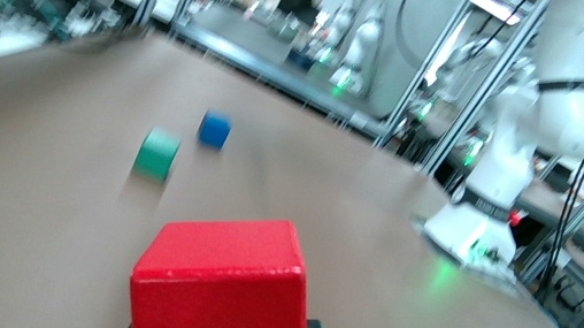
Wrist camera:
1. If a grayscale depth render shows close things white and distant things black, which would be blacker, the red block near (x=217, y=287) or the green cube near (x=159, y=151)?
the green cube
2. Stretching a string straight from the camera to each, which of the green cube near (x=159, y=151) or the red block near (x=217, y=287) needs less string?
the red block
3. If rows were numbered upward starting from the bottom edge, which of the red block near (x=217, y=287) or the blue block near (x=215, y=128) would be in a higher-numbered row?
the blue block
